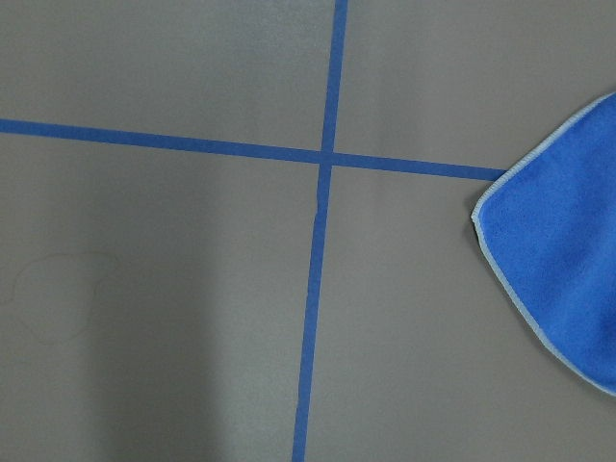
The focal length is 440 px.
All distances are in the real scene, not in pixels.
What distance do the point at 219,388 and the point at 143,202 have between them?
0.157 metres

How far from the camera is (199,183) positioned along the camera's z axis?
0.345m

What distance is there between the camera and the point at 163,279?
1.134 feet

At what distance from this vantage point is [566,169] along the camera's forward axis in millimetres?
363

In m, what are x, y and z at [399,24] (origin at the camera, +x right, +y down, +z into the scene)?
(0.072, -0.163, 0.352)

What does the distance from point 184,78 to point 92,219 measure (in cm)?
12.9

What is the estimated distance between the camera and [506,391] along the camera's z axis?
36.9 cm

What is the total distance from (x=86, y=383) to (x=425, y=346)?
269 mm

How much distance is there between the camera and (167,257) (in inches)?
13.59

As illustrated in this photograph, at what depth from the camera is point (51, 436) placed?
344mm

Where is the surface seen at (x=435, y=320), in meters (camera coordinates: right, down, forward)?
(0.103, 0.074, 0.362)

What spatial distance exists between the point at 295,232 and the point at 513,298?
0.185 meters

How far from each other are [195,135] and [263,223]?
0.086m

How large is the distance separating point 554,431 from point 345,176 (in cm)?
27.8

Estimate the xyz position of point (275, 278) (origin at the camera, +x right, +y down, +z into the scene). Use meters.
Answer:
(-0.026, 0.039, 0.352)

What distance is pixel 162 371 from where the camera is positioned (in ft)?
1.142

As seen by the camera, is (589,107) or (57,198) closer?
(57,198)

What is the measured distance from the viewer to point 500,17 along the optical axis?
1.175ft

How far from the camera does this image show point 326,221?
353mm
